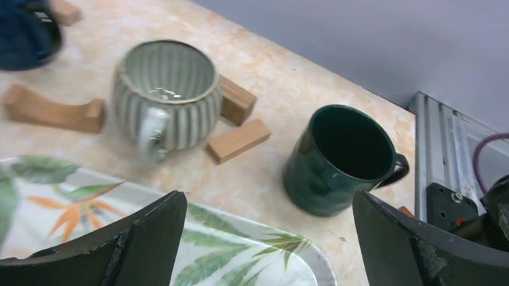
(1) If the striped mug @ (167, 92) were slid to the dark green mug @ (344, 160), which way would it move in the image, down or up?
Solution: down
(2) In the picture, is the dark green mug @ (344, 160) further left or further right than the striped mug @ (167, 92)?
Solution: right
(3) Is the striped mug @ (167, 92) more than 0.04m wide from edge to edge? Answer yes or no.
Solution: yes
